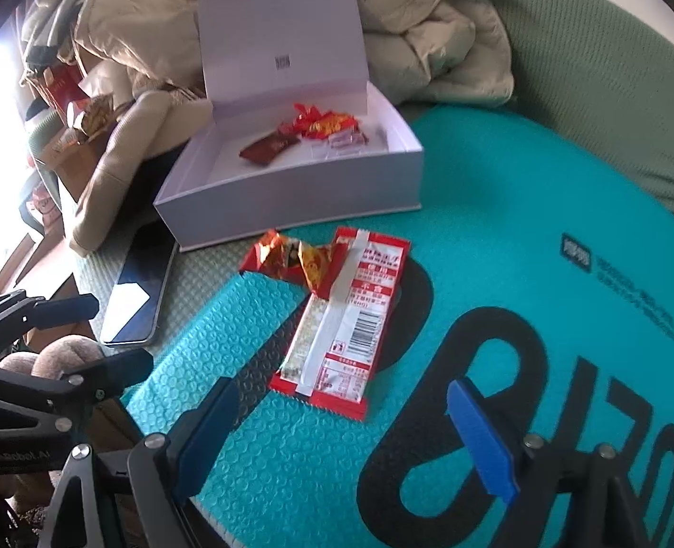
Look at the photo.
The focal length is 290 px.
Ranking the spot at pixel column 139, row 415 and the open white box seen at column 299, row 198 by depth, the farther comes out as the open white box seen at column 299, row 198.
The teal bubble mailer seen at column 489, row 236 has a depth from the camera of 22.8cm.
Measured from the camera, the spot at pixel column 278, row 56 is 31.3cm away.
